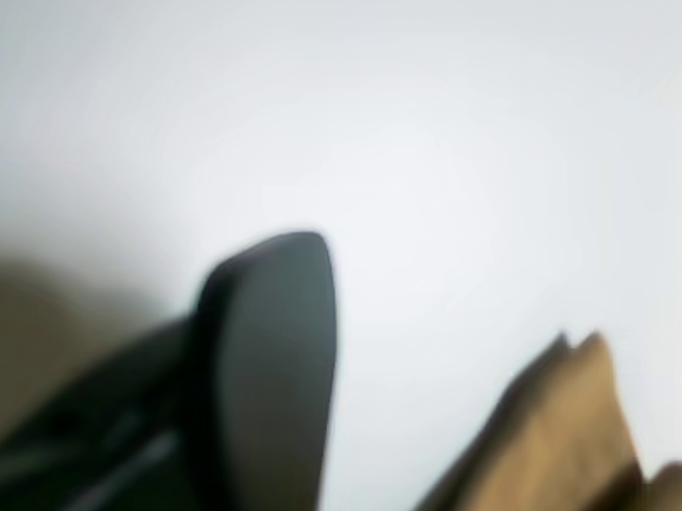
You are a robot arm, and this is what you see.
What's the distance from my viewpoint to the spot at pixel (657, 357) in inches? Number only.
7.9
How far is the spot at pixel (566, 219) from me, looking through this camera in inches? Number only.
7.4
Would you say the spot at pixel (515, 373) sits under 3 in away from the camera?
No
